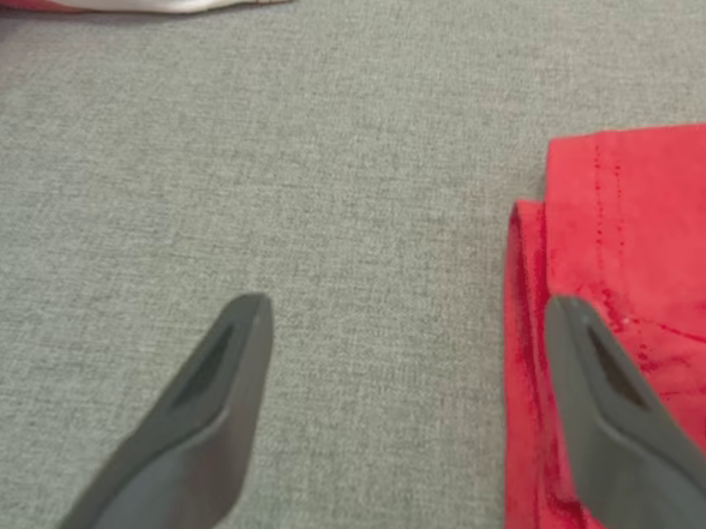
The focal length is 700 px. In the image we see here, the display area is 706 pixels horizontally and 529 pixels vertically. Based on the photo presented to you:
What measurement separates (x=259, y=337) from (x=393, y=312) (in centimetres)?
6.5

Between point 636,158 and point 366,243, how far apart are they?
2.84 inches

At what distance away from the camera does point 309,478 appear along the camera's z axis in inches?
5.36

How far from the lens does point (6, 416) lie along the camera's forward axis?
147 mm

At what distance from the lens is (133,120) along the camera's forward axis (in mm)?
208

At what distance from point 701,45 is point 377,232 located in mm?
144

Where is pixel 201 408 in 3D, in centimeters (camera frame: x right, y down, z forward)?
(-1.8, 1.7, 8.4)

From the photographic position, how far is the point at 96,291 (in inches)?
6.57

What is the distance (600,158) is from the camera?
174 millimetres

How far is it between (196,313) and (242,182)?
1.73 inches

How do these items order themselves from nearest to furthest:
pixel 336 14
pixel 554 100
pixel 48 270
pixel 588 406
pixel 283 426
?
pixel 588 406 < pixel 283 426 < pixel 48 270 < pixel 554 100 < pixel 336 14

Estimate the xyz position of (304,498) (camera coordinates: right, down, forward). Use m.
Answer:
(-0.009, 0.046, 0.134)

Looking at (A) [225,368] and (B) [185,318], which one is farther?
(B) [185,318]

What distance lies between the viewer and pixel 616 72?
222mm

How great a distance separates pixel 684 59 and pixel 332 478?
0.604ft

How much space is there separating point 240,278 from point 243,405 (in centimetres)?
8.0

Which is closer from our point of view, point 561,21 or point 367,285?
point 367,285

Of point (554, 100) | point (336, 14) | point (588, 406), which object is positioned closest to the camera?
point (588, 406)

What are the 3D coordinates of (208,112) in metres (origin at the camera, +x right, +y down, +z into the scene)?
(-0.042, -0.046, 0.210)

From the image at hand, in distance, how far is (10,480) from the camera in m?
0.139

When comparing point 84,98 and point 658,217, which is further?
point 84,98

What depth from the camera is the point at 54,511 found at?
0.134 meters

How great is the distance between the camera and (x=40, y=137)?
20.5 centimetres
